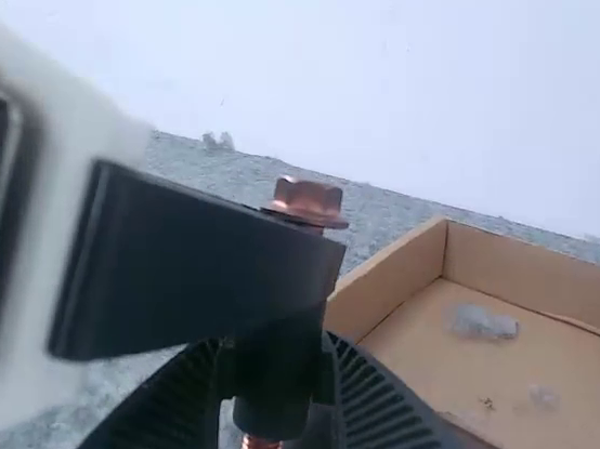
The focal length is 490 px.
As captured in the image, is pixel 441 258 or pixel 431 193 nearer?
pixel 441 258

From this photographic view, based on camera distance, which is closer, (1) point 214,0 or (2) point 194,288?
(2) point 194,288

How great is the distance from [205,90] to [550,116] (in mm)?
330

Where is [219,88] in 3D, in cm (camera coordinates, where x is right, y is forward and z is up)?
(-8.3, 50.7, 14.0)

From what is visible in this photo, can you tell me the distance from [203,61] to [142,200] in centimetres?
48.0

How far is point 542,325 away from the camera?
26.4 centimetres

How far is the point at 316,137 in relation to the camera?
0.47 metres

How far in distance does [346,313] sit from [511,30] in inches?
10.76

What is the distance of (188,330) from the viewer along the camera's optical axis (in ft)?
0.24

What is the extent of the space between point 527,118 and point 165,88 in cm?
36.9

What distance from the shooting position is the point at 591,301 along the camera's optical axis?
256mm

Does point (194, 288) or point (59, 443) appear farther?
point (59, 443)

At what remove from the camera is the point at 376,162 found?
44.8 centimetres

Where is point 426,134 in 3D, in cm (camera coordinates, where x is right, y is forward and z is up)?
(10.8, 41.8, 7.7)

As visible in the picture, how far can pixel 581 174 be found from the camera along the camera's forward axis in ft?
1.21

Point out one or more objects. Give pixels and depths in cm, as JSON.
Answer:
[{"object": "black sleeve", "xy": [271, 390], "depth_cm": 11.0}]

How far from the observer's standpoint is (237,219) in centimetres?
7.4

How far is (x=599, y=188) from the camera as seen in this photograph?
367 mm
